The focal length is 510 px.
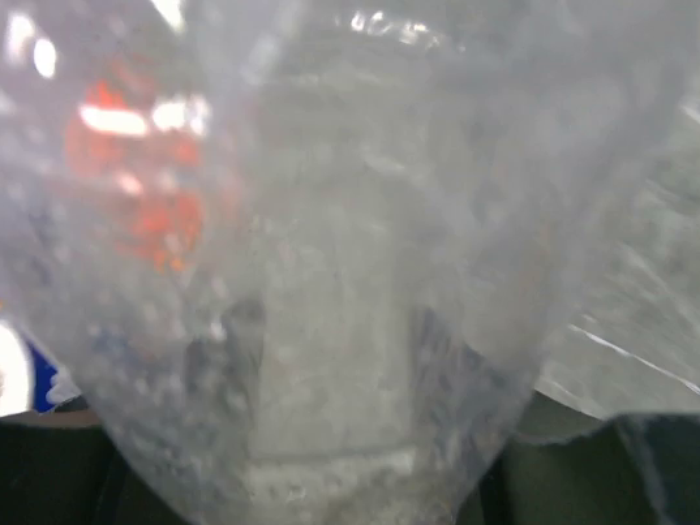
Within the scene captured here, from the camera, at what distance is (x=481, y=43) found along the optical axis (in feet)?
1.05

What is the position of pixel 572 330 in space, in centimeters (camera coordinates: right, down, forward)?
(12.5, 3.8, 28.4)

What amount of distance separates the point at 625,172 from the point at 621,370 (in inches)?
4.35

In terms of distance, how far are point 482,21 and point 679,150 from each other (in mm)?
153

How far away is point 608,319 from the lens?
0.28m

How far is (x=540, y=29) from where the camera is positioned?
0.32m

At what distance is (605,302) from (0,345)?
15.45 inches

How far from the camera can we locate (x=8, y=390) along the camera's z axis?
1.131 ft

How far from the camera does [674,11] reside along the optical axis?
0.945ft

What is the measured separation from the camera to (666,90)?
0.28 meters

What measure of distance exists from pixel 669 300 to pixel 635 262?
0.084ft

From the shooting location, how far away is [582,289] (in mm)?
285

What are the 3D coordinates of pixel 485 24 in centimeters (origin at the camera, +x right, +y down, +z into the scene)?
(9.2, -16.2, 34.0)

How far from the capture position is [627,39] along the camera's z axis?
0.976 ft

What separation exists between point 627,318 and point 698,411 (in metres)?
0.06

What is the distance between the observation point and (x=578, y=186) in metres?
0.28

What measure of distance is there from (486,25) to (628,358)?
0.759 ft

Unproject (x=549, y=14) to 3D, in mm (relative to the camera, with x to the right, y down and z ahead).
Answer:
(130, -161, 323)
